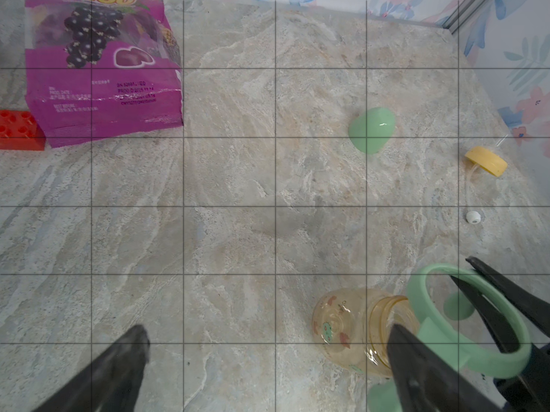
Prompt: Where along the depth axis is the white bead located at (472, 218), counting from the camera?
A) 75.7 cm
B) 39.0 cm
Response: B

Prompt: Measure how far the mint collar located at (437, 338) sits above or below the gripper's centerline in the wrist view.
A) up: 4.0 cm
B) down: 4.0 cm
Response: B

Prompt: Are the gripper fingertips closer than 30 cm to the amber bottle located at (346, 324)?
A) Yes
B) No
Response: A

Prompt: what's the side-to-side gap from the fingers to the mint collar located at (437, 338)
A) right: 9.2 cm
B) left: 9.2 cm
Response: A

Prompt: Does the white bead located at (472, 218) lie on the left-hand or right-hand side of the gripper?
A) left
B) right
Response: B

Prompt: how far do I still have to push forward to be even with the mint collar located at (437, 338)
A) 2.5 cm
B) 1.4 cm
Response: A

